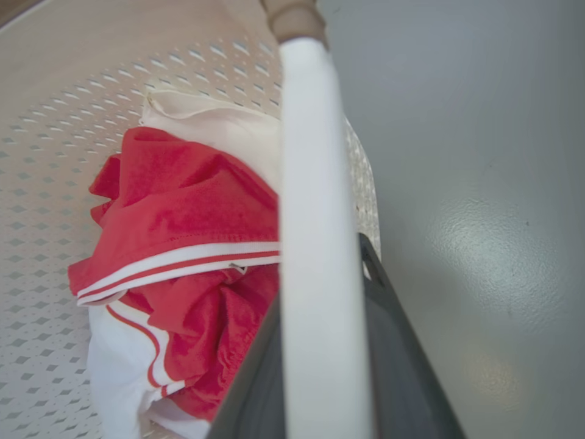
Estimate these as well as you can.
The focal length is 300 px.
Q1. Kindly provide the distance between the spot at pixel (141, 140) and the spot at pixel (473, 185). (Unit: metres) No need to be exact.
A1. 0.21 metres.

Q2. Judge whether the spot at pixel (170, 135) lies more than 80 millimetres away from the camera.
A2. Yes.

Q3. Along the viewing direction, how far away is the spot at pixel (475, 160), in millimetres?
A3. 176 millimetres.

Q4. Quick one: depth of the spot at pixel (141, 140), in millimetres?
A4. 188 millimetres.

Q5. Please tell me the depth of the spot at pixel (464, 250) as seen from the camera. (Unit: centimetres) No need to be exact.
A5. 18 centimetres.

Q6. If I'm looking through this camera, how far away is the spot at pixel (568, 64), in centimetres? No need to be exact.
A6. 15 centimetres.

